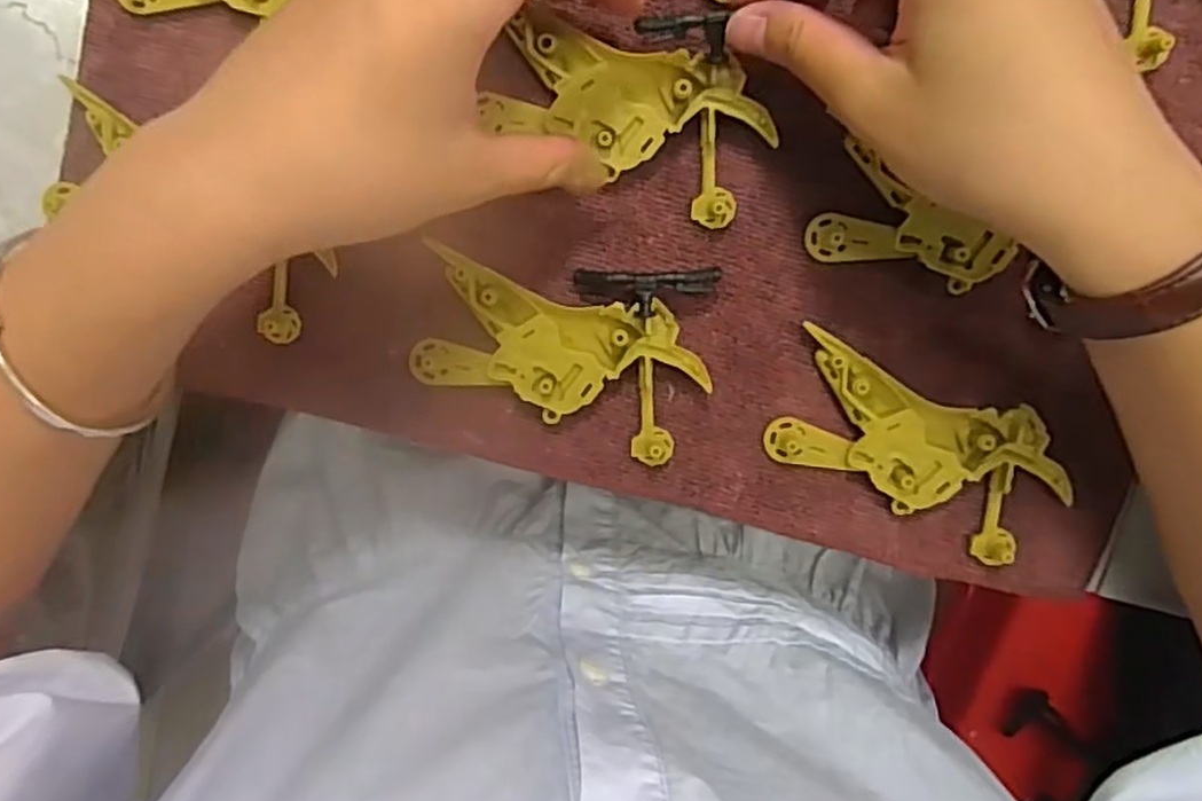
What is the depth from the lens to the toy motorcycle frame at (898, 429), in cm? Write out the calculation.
Edge pixels: (762, 441), (1014, 538)
Actual span parallel to the image plane ~ 9.5 cm
Span in the image = sqrt((1014 - 762)**2 + (538 - 441)**2) = 270 px
Focal length ~ 810 px
Distance from the camera = focal length * actual span / span in the image = 810 * 9.5 / 270 = 28.5 cm
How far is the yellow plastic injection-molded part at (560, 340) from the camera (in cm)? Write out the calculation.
Edge pixels: (450, 284), (711, 382)
Actual span parallel to the image plane ~ 9.8 cm
Span in the image = sqrt((711 - 450)**2 + (382 - 284)**2) = 279 px
Distance from the camera = focal length * actual span / span in the image = 810 * 9.8 / 279 = 28.5 cm
